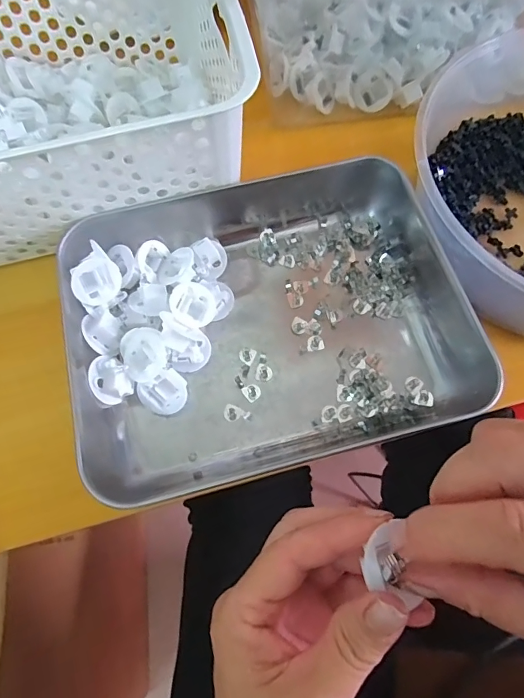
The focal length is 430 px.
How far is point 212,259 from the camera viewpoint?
0.325m

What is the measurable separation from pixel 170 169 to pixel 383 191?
15.8 cm

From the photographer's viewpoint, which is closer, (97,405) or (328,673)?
(328,673)

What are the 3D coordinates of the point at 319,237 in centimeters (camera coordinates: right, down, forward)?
(4.6, -8.9, 34.2)

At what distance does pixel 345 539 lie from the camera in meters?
0.172

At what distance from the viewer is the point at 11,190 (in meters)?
0.259

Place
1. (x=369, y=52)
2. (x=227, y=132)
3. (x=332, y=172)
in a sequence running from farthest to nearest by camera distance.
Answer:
(x=369, y=52) > (x=332, y=172) > (x=227, y=132)

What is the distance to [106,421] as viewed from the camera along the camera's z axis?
0.885 feet

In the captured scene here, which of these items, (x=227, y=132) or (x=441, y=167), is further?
(x=441, y=167)

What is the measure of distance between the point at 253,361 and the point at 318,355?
0.154ft

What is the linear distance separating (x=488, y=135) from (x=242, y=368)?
28.2cm

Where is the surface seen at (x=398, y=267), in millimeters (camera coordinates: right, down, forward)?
(102, -61, 319)

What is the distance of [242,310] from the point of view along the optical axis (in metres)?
0.322

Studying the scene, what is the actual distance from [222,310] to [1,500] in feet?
0.636

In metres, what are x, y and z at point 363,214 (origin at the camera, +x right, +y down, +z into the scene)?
(0.081, -0.107, 0.340)

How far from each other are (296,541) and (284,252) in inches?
8.84

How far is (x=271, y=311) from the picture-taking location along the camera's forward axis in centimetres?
32.0

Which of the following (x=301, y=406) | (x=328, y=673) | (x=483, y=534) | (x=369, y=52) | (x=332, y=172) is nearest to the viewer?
(x=483, y=534)

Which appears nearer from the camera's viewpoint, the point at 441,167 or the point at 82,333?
the point at 82,333

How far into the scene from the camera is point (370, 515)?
0.173 meters

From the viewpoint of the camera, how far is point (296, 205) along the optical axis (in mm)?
353

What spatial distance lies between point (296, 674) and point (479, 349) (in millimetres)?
207

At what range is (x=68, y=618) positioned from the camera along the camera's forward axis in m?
0.413
